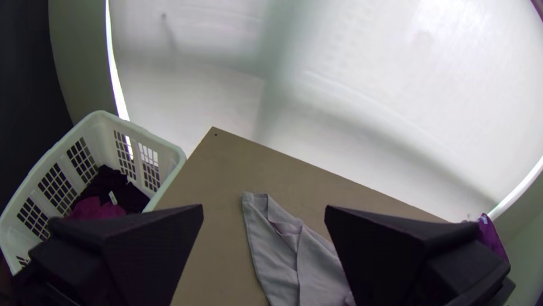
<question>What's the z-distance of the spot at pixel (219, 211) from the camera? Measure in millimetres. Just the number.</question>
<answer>391</answer>
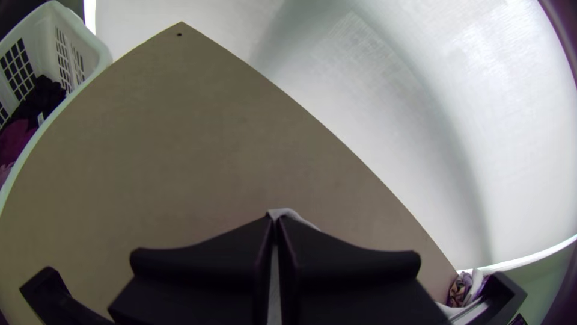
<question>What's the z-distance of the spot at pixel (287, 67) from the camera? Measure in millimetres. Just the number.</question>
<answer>312</answer>
